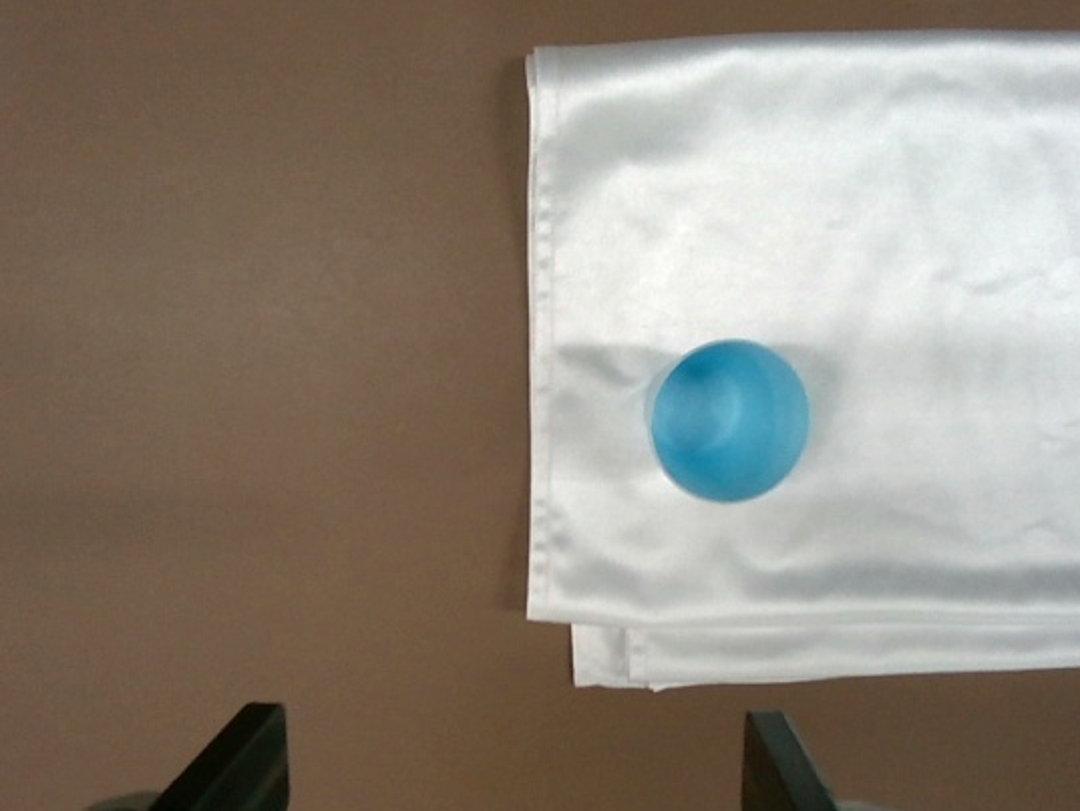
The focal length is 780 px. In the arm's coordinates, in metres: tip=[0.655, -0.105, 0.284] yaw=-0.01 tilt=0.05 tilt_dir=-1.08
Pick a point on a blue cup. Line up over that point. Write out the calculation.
Blue cup: at (731, 407)
Spot straight below the gripper: (536, 498)
Offset right in the picture ≈ 0.093 m
Offset up in the picture ≈ 0.055 m
Picture right, in the arm's axes = (cos(yaw), sin(yaw)) = (cos(-0.01), sin(-0.01)) = (1.000, -0.010)
Picture up, in the arm's axes = (-sin(yaw), cos(yaw)) = (0.010, 1.000)
Move = offset right · picture right + offset up · picture up = 0.093 · (1.000, -0.010) + 0.055 · (0.010, 1.000) = (0.094, 0.054) m
New position = tip + move = (0.655, -0.105) + (0.094, 0.054) = (0.749, -0.051) m
Length of the move = √(0.094² + 0.054²) = 0.108 m
Lined up already (within 0.02 m)? 0.108 ≥ 0.02, so no
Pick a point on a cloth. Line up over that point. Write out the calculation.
Cloth: at (954, 220)
Spot straight below the gripper: (536, 498)
Offset right in the picture ≈ 0.235 m
Offset up in the picture ≈ 0.149 m
Picture right, in the arm's axes = (cos(yaw), sin(yaw)) = (cos(-0.01), sin(-0.01)) = (1.000, -0.010)
Picture up, in the arm's axes = (-sin(yaw), cos(yaw)) = (0.010, 1.000)
Move = offset right · picture right + offset up · picture up = 0.235 · (1.000, -0.010) + 0.149 · (0.010, 1.000) = (0.236, 0.147) m
New position = tip + move = (0.655, -0.105) + (0.236, 0.147) = (0.891, 0.042) m
Length of the move = √(0.236² + 0.147²) = 0.278 m
Lined up already (within 0.02 m)? 0.278 ≥ 0.02, so no
